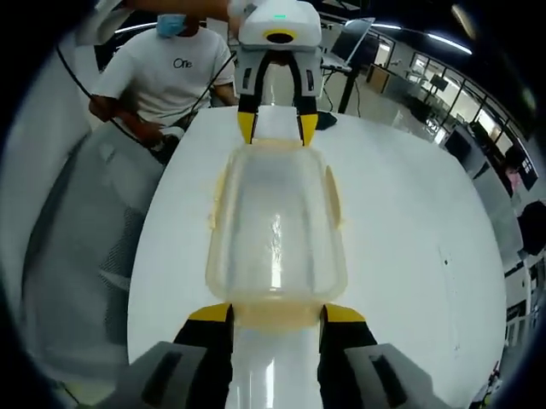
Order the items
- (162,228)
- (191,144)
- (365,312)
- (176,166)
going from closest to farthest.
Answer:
1. (365,312)
2. (162,228)
3. (176,166)
4. (191,144)

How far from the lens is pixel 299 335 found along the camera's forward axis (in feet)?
0.623

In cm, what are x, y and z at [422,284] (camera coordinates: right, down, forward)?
(26.7, 12.0, 22.4)

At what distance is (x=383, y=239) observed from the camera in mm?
266

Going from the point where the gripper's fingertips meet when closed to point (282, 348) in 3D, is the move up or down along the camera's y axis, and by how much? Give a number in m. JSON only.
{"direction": "down", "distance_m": 0.108}

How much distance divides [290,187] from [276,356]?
8.34 inches

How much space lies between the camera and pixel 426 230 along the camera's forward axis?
0.925 ft

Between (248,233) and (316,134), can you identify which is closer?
(248,233)

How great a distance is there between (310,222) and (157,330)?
0.830 ft

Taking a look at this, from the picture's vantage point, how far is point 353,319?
0.080 meters

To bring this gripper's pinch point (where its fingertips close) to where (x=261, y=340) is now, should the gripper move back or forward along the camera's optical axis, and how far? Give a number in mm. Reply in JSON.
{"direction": "forward", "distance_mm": 57}

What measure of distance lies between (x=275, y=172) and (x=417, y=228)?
31.0cm

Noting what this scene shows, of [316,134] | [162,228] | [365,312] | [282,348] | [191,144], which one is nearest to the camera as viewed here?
[282,348]

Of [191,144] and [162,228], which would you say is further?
[191,144]

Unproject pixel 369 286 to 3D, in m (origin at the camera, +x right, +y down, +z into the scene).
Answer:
(0.141, 0.102, 0.225)

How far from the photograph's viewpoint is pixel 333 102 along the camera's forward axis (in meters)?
2.176

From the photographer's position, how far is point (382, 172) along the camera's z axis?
13.90 inches

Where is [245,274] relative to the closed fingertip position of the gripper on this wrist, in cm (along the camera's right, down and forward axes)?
(-4.1, 0.3, 4.7)

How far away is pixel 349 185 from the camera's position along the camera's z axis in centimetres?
32.1

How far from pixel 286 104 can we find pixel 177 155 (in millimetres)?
2269

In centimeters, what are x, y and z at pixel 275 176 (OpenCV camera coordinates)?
(0.1, -4.9, 21.4)

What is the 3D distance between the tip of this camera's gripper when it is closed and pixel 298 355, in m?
0.129

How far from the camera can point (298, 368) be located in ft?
0.543

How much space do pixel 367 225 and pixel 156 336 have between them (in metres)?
0.371

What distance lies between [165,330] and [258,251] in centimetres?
17.4

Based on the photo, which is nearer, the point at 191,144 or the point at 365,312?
the point at 365,312

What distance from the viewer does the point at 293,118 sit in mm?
434
